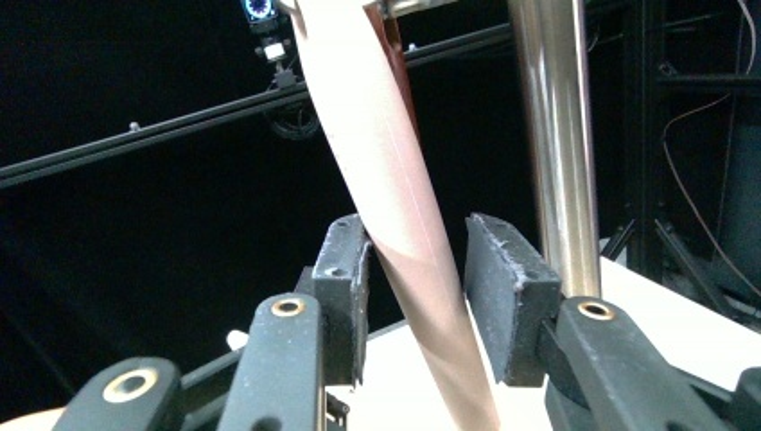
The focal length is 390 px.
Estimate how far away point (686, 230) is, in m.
1.313
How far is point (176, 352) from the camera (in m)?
1.163
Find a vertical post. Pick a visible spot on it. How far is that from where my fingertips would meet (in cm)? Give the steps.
Where the fingertips would meet: at (410, 238), depth ≈ 11.2 cm
Vertical post: at (548, 22), depth ≈ 10.2 cm
Ahead = object depth − fingertip depth = 10.2 − 11.2 = -1.0 cm
Right of the fingertips ≈ 3.5 cm
Down from the fingertips ≈ -5.7 cm
Straight-line distance = √(ahead² + right² + down²) = √((-1.0)² + 3.5² + (-5.7)²) = 6.8 cm
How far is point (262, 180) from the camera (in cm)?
105.4
